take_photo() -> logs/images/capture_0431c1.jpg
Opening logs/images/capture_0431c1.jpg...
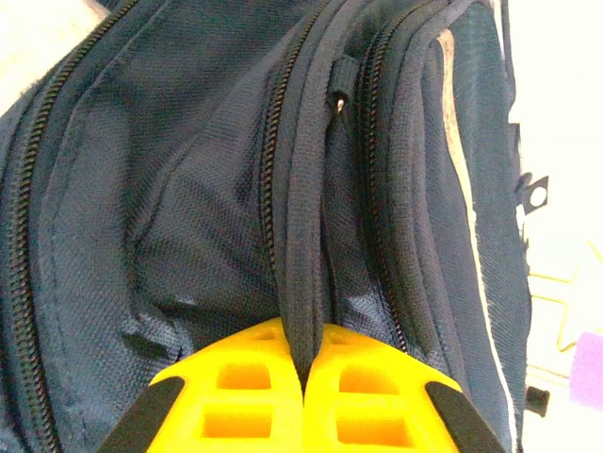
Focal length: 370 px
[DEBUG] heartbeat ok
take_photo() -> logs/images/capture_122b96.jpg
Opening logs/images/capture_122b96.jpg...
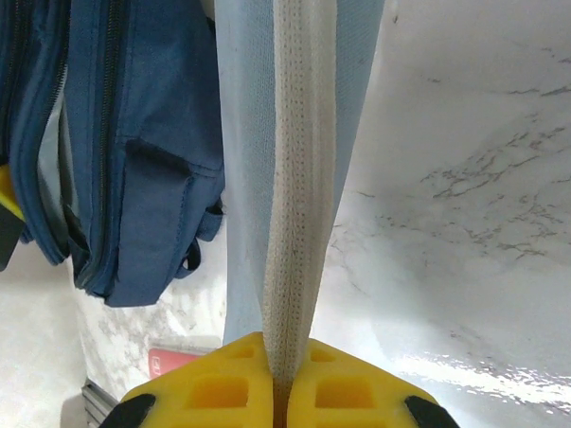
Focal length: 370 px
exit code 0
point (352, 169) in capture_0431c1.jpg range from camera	90 millimetres
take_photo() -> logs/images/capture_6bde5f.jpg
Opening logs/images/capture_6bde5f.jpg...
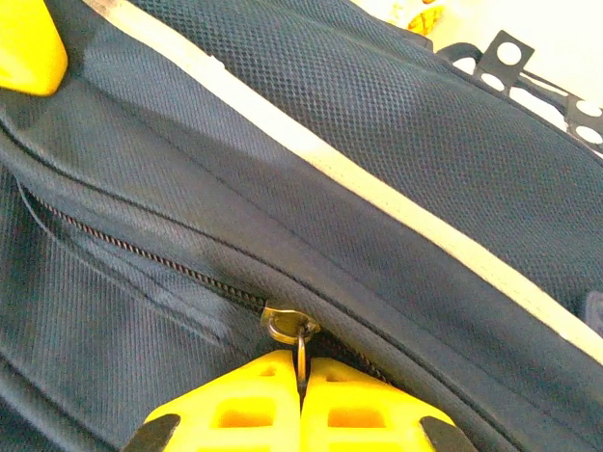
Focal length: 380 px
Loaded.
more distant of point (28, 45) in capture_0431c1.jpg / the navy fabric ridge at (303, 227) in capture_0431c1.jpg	point (28, 45) in capture_0431c1.jpg
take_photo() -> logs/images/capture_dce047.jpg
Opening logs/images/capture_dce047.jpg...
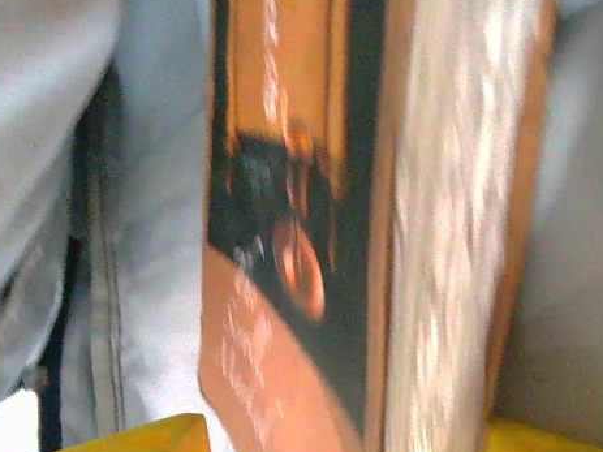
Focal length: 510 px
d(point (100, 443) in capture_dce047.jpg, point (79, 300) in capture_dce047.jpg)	226 millimetres
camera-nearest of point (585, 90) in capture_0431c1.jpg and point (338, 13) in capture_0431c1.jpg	point (338, 13) in capture_0431c1.jpg
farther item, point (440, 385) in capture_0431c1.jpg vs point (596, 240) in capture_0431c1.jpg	point (596, 240) in capture_0431c1.jpg
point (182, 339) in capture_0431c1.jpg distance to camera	91 millimetres
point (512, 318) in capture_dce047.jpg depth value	84 millimetres
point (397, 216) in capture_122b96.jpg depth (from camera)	158 millimetres
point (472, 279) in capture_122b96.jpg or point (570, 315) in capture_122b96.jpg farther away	point (472, 279) in capture_122b96.jpg
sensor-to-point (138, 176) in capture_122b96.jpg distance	209 millimetres
